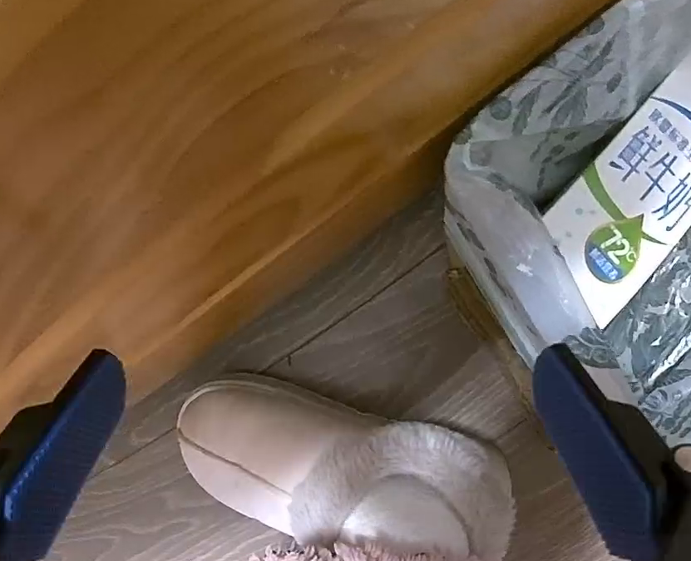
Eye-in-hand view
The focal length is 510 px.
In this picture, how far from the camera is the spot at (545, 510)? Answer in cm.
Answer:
About 36.3 centimeters
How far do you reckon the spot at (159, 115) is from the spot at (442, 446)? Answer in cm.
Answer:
About 26.1 centimeters
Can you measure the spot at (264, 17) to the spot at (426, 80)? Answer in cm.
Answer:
About 7.7 centimeters
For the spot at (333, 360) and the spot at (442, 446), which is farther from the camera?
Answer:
The spot at (333, 360)
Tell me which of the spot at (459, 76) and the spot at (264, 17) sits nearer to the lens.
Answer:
The spot at (264, 17)
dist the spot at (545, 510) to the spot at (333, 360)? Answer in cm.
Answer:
About 21.5 centimeters
